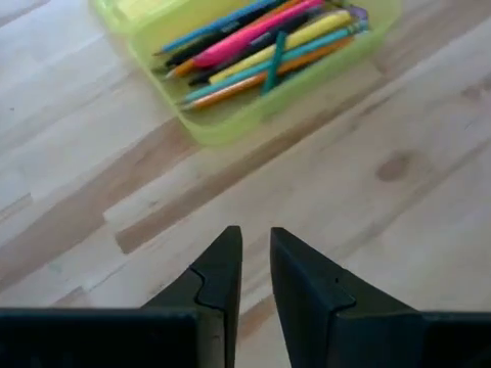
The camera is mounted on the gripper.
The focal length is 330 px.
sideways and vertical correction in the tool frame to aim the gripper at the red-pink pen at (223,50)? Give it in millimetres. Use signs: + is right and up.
-17, 70
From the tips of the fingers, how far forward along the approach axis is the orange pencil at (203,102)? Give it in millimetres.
216
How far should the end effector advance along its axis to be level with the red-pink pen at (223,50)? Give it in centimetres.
23.8
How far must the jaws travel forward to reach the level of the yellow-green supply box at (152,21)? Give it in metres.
0.291
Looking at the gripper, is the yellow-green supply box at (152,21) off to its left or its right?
left
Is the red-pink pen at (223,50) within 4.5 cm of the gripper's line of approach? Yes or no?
no
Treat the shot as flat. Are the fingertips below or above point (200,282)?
above
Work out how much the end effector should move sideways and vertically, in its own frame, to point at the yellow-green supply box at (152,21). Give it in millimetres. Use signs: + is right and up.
-93, 101
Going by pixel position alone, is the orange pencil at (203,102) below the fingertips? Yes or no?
no
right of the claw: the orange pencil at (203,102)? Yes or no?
no
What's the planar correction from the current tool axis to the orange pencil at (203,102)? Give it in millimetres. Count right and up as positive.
-35, 24
